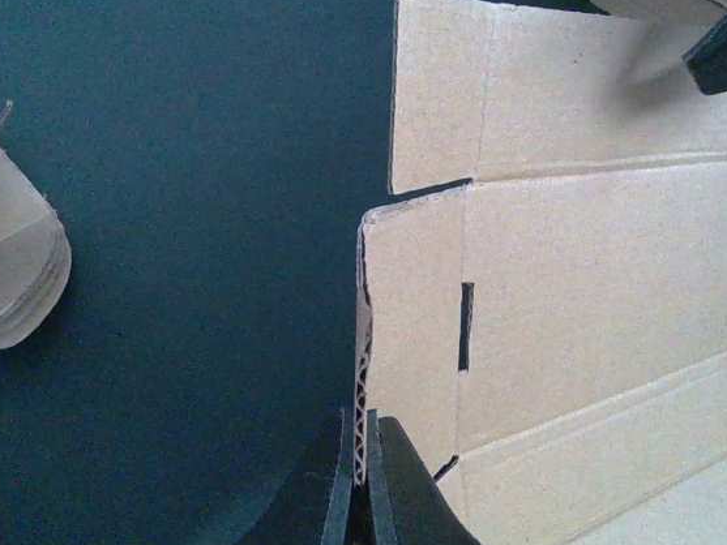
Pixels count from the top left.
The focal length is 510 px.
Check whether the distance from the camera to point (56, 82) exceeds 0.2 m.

Yes.

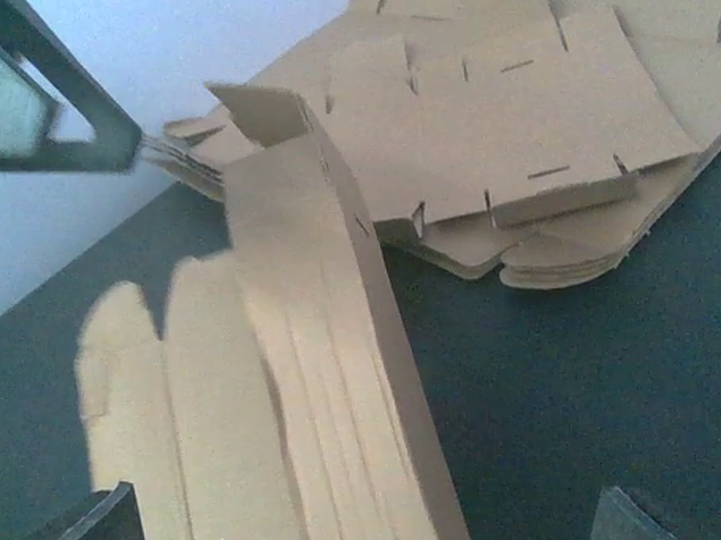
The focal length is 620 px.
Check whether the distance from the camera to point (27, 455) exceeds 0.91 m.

No.

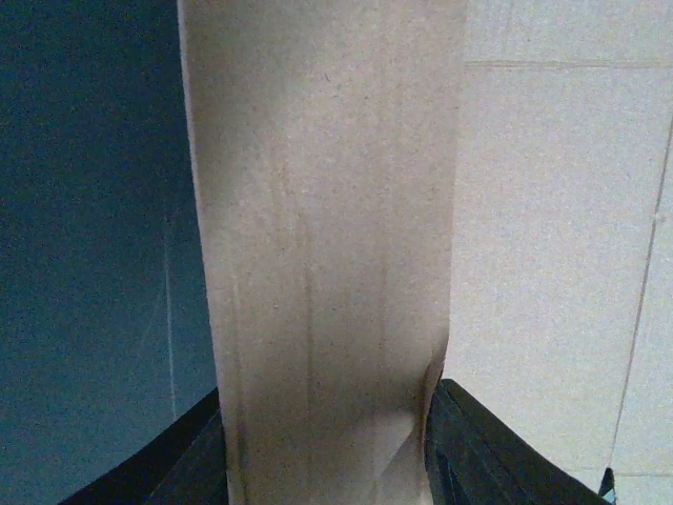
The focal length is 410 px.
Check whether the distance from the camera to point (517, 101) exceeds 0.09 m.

Yes.

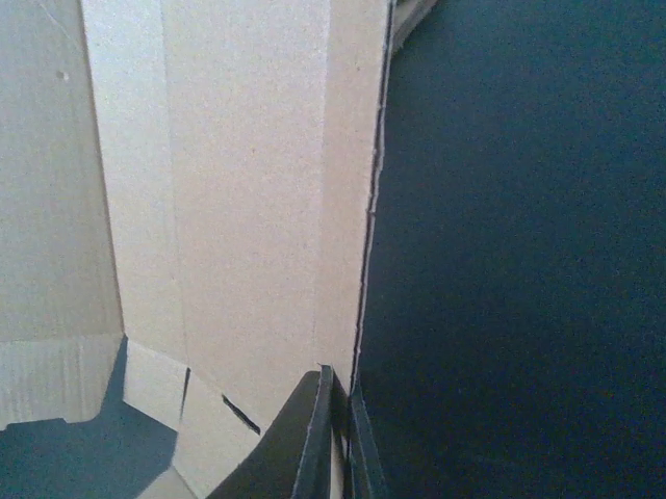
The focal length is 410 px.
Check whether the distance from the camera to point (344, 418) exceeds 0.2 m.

No.

